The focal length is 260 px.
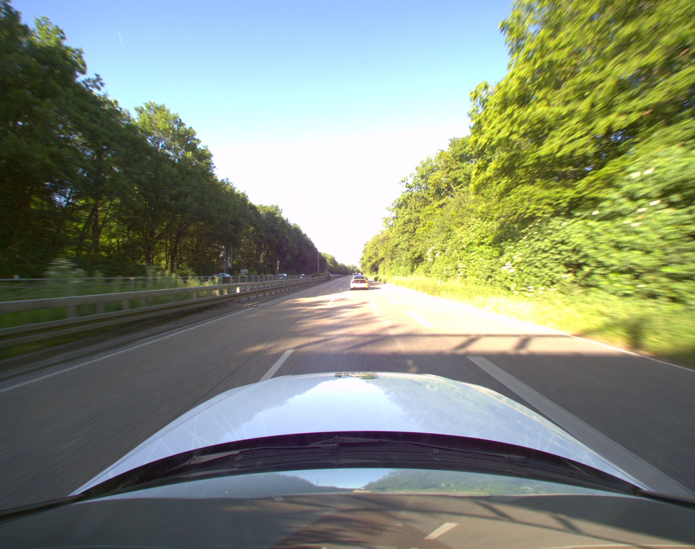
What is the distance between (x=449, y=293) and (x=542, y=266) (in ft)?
18.0

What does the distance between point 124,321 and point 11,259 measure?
2224 cm

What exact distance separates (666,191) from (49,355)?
1435 centimetres

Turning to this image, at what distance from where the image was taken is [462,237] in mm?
18743

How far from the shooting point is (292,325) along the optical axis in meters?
8.00

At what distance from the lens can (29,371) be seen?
429 cm

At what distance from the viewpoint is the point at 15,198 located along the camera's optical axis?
17981 millimetres

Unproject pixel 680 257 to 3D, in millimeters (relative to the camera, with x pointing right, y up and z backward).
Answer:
(7730, 363, -6135)

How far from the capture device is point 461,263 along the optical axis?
1994cm

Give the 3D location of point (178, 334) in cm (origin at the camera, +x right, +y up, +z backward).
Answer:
(-471, -164, -707)

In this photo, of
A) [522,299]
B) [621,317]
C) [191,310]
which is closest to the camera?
[621,317]

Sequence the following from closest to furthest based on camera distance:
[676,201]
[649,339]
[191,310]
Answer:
[649,339], [676,201], [191,310]

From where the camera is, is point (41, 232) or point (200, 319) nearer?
point (200, 319)

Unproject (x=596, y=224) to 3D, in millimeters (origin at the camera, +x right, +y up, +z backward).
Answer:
(7571, 1471, -8058)

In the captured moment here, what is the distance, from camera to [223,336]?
6692 mm

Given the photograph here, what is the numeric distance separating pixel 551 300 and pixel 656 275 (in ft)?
7.09

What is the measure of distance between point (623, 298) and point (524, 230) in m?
5.49

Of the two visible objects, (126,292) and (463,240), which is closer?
(126,292)

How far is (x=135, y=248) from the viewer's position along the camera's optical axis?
28.4 meters

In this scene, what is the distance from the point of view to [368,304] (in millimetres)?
13270

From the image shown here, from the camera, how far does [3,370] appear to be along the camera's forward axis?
4.13 m

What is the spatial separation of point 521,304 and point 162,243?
40.8 metres

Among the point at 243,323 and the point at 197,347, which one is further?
the point at 243,323
